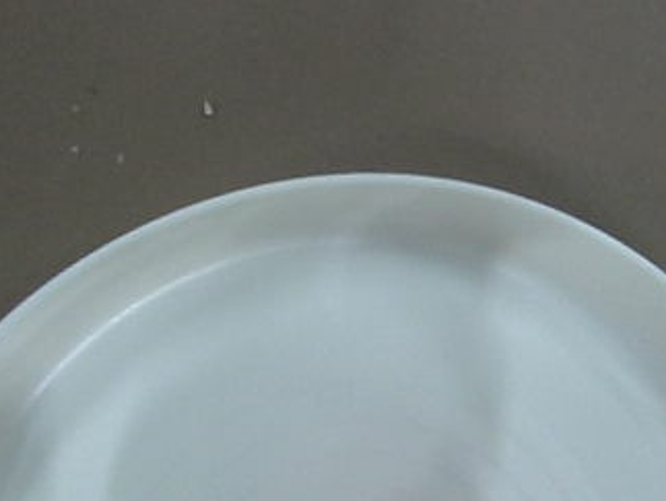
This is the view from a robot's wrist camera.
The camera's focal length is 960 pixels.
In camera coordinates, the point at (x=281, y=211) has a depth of 18cm.
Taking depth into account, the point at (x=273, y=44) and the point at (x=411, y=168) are 4cm apart.
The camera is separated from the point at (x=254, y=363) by 18cm.
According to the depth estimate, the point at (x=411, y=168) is 19cm from the camera.
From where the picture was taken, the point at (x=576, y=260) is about 18cm away.
